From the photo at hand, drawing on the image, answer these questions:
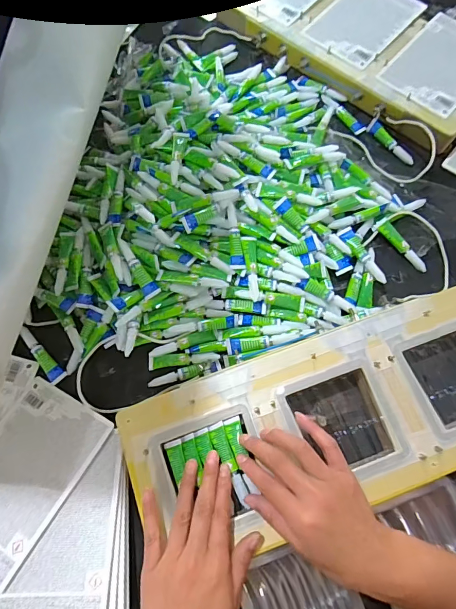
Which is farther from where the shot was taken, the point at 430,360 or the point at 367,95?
the point at 367,95

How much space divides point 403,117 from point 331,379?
378 mm

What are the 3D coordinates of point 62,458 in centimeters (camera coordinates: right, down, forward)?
(-17.1, 15.9, 40.8)

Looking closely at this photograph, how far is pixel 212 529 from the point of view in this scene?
346mm

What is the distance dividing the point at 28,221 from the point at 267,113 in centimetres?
36.4

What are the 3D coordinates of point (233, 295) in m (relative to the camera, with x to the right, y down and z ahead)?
(0.007, -0.010, 0.465)

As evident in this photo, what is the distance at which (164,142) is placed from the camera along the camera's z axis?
49.6 cm

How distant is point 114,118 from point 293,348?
0.410 meters

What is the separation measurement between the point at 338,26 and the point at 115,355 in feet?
1.866

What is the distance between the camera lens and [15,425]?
428mm

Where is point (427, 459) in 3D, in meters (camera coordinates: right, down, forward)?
(0.194, 0.151, 0.381)

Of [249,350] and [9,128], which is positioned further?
[249,350]

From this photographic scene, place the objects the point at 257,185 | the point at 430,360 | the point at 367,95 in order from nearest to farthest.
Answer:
the point at 430,360
the point at 257,185
the point at 367,95

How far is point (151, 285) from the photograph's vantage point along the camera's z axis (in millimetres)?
449

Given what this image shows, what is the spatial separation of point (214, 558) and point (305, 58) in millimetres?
637

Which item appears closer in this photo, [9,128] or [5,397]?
[9,128]

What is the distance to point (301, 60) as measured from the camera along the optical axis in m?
0.577

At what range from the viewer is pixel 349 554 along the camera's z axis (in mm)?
314

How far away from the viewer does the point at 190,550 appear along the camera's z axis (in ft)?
1.105

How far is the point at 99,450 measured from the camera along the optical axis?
0.413 metres

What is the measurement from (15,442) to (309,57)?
0.632 meters

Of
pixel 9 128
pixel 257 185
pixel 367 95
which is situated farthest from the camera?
pixel 367 95

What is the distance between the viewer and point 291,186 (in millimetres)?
489
